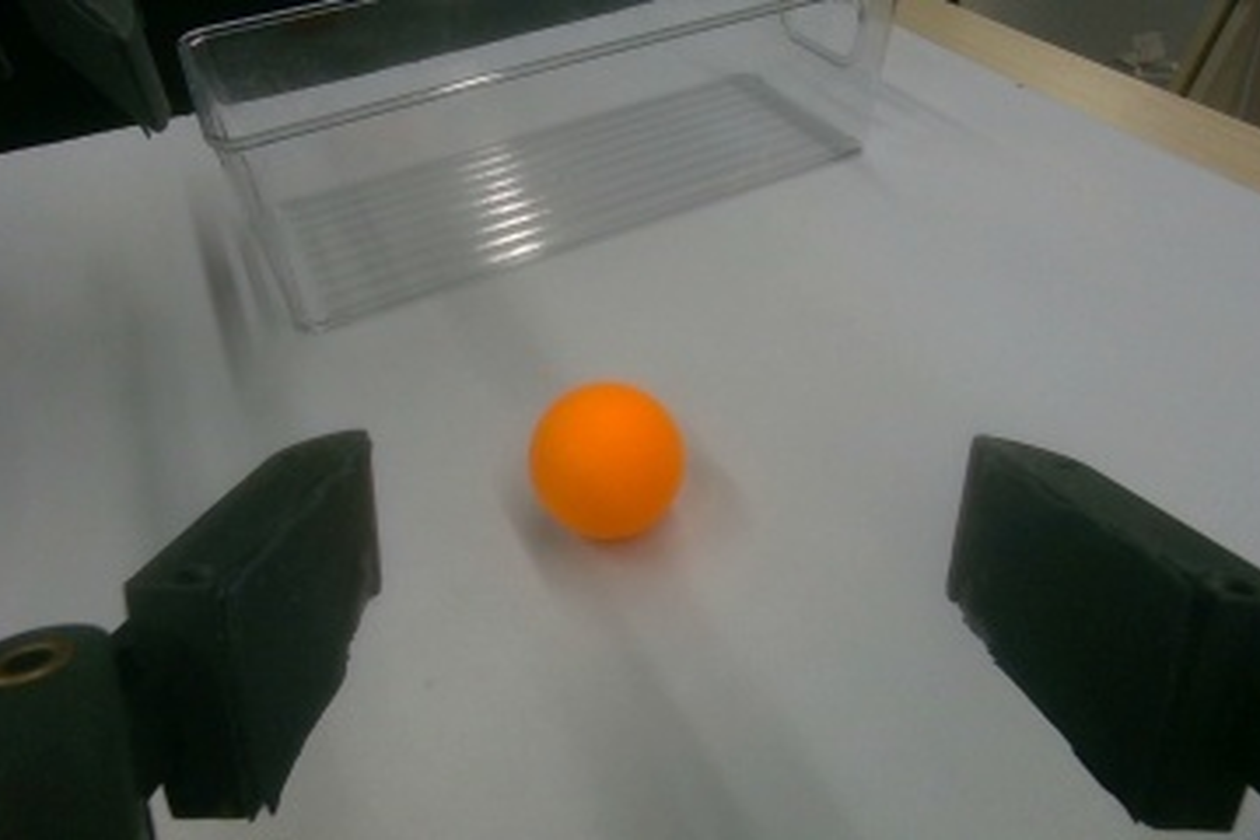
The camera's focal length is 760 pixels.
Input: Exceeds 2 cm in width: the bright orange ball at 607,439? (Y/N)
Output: Y
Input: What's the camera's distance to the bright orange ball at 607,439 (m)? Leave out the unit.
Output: 0.18
